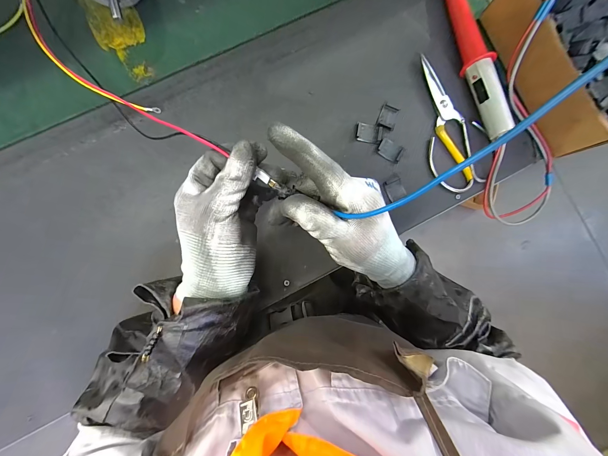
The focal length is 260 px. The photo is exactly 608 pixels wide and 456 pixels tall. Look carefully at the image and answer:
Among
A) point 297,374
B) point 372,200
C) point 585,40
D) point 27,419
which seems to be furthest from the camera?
point 585,40

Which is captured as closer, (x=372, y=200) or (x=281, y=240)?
(x=372, y=200)

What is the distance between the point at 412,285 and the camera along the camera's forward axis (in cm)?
24.7

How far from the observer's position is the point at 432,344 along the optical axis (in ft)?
0.952

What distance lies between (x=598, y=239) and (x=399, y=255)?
1550 mm

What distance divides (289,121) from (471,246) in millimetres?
1172

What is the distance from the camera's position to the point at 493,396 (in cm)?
19.8

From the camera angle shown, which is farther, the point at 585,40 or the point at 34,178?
the point at 585,40

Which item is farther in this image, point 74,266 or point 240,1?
point 240,1

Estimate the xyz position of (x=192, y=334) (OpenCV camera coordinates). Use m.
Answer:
(-0.094, 0.090, 0.219)

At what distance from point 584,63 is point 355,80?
329 mm

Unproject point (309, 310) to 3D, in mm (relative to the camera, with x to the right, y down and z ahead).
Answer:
(8, 110, 347)

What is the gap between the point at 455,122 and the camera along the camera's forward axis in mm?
379

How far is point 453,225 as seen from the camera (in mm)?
1276

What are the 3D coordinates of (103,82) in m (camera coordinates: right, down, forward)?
(-0.263, -0.191, 0.340)

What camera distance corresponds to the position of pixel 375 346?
0.228 m

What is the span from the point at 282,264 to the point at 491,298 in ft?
3.793

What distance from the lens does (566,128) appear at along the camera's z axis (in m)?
0.349

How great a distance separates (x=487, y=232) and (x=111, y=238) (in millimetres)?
1385

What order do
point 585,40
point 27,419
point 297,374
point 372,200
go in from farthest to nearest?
point 585,40 → point 27,419 → point 297,374 → point 372,200

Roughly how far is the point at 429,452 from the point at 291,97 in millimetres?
395

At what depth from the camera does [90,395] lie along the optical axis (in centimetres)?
25.1

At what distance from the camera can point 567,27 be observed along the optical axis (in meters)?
0.365
